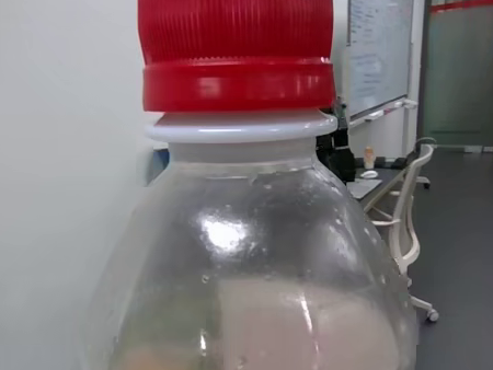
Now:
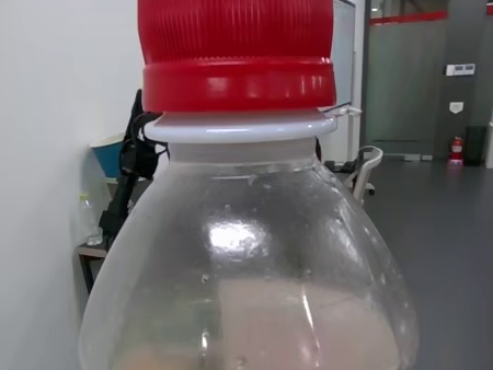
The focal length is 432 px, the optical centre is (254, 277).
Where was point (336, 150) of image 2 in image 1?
[389, 145]
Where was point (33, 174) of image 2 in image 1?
[105, 176]
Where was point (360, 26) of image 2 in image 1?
[420, 16]
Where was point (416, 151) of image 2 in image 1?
[478, 143]
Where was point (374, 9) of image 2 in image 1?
out of view
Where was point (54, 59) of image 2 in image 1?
[124, 72]
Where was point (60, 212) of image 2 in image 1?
[128, 210]
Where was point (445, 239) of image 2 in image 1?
out of view
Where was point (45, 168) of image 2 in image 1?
[116, 170]
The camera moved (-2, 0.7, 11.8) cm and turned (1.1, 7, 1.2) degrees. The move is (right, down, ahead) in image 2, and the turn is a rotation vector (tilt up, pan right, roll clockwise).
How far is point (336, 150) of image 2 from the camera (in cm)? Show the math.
Same point in image 1: (389, 145)
Lens distortion: small
Corrected for the turn = (389, 145) rotated by (-1.1, -7, -1.2) degrees = (330, 156)
Parallax in x = 330 - 336 = -6 px, too small to triangulate
Depth ≈ 428.8 cm
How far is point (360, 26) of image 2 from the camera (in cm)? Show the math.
Same point in image 1: (420, 16)
Lens distortion: too large to triangulate
Depth ≈ 556.0 cm
